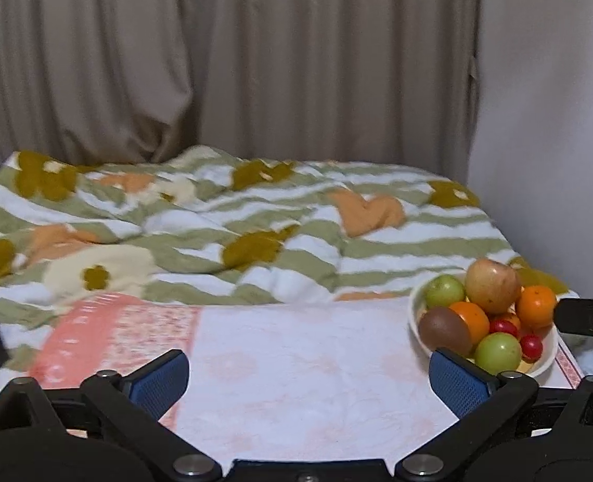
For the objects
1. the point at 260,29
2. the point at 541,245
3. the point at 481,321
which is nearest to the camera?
the point at 481,321

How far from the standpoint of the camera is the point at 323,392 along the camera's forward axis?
38.0cm

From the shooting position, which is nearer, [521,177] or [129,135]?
[521,177]

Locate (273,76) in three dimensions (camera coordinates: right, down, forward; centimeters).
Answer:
(-9.0, -63.2, 140.2)

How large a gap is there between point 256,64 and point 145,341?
124.0cm

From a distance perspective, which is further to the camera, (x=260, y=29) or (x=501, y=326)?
(x=260, y=29)

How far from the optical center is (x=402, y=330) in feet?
1.502

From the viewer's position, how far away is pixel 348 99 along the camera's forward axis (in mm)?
1464

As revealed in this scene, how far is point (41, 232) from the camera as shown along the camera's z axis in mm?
905

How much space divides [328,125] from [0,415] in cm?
152.8

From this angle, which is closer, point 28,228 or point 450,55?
point 28,228

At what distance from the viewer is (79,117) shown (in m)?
1.285

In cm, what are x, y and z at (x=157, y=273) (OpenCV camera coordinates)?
(-31.8, 7.1, 85.0)

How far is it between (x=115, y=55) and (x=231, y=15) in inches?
17.63

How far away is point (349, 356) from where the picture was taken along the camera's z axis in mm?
423

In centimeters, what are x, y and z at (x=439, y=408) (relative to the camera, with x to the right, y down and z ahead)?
(14.7, 17.2, 35.6)

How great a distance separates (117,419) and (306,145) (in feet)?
5.116

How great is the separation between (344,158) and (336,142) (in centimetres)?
8.5

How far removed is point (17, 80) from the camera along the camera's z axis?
1.187 meters

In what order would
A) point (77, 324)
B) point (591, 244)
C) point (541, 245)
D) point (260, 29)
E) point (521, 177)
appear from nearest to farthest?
point (77, 324), point (591, 244), point (541, 245), point (521, 177), point (260, 29)

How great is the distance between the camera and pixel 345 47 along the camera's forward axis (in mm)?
1339

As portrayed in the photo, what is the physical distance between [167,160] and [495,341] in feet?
4.567

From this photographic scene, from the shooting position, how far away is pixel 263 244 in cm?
91.1
